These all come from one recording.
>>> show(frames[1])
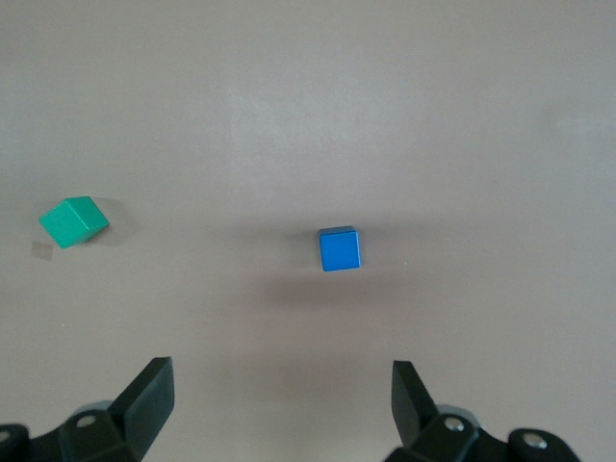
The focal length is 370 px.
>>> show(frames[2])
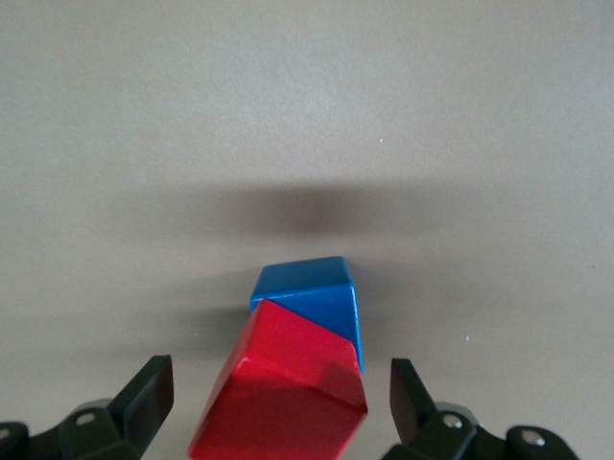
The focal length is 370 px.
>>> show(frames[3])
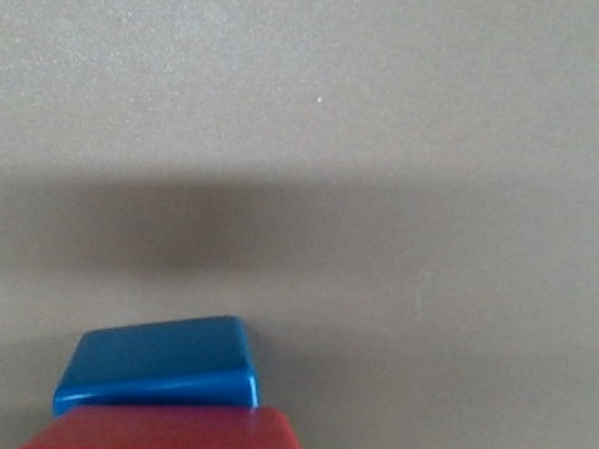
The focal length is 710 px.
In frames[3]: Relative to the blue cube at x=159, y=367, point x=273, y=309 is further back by four centimetres.
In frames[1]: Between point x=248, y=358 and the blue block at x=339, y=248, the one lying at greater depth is point x=248, y=358.
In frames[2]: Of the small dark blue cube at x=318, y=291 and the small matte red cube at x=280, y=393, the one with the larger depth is the small dark blue cube.
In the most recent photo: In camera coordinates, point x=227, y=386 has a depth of seventeen centimetres.
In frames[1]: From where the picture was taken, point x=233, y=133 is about fifty-one centimetres away.
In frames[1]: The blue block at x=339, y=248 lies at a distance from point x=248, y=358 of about twenty-three centimetres.
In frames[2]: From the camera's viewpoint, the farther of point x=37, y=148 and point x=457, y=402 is point x=457, y=402.
